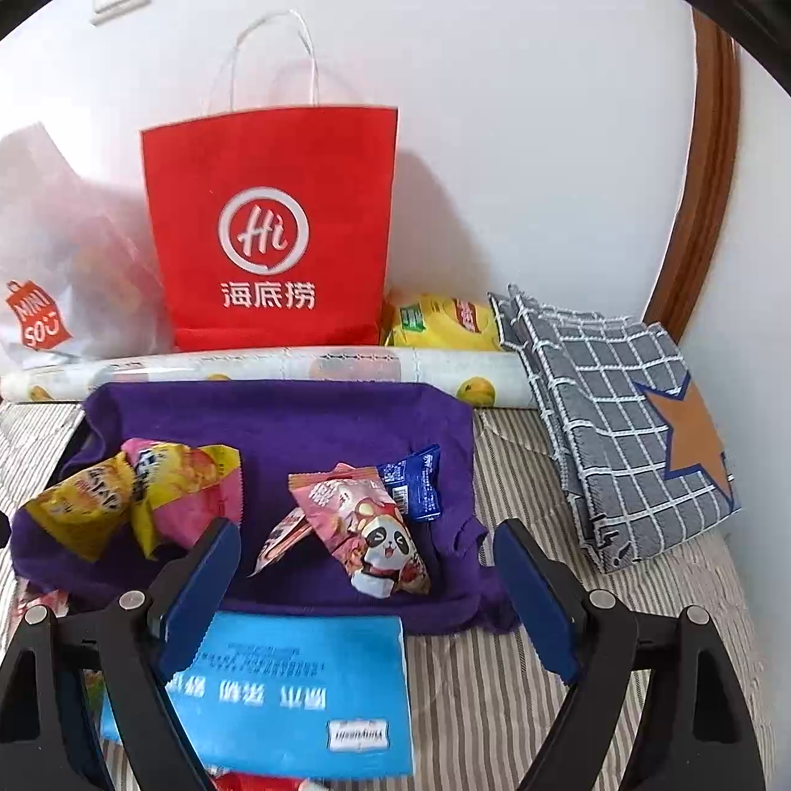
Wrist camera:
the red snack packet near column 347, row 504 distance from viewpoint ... 215 mm
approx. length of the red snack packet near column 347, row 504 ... 84 mm
